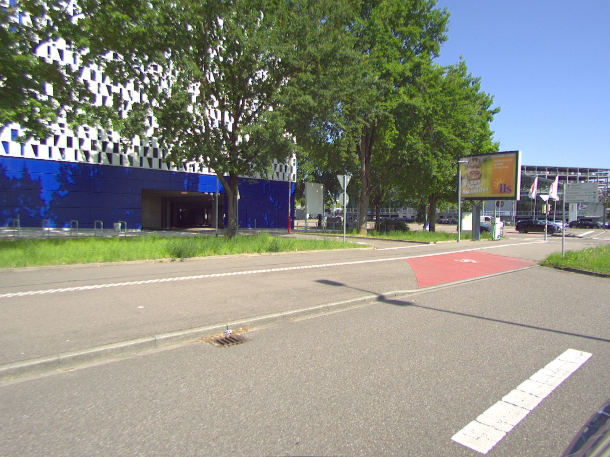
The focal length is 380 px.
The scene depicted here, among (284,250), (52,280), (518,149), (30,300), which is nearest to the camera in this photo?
(30,300)

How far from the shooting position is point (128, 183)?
27529 mm

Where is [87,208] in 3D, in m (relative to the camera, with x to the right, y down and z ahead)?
(-14.73, -1.31, 25.67)

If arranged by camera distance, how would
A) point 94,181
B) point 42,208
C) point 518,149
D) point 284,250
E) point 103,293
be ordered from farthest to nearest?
point 94,181, point 42,208, point 518,149, point 284,250, point 103,293

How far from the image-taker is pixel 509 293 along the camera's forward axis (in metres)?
8.17

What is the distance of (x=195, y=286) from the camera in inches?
298

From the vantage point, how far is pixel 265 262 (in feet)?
37.1

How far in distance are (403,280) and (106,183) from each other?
946 inches

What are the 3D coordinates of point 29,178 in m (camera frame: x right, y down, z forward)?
(-16.99, -2.99, 23.30)

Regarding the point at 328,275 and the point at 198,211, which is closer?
the point at 328,275

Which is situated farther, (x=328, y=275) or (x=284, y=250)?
(x=284, y=250)

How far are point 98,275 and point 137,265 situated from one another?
154 cm

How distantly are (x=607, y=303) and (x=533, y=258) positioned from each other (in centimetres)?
906

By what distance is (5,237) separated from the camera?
716 inches

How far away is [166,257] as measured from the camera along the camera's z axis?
1097cm

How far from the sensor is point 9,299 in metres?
6.13

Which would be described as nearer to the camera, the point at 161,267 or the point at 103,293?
the point at 103,293

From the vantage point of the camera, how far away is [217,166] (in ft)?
56.1

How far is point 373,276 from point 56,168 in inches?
922

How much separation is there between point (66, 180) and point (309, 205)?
56.5ft

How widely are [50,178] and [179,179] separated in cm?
879

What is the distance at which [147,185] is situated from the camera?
2852 centimetres

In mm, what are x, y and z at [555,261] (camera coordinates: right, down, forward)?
(9203, 1143, 13900)
